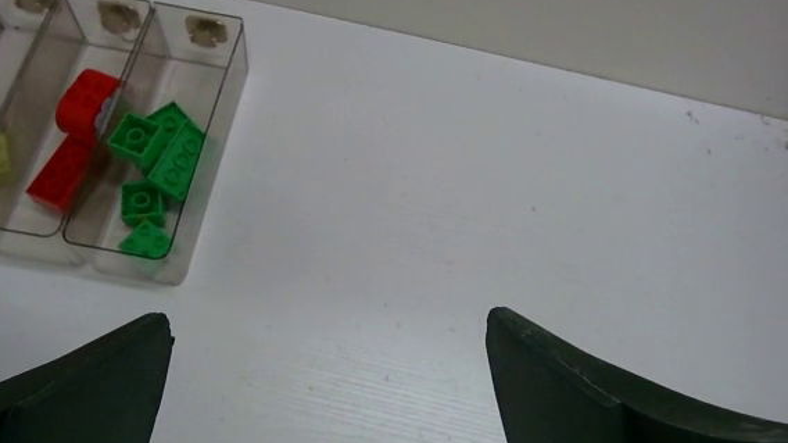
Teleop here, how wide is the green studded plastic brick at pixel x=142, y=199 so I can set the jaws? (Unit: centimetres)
3.3 cm
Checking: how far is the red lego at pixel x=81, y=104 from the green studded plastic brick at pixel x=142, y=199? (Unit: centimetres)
9.3 cm
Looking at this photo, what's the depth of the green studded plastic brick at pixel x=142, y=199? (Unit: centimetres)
44.5 cm
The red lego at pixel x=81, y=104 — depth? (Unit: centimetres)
44.6 cm
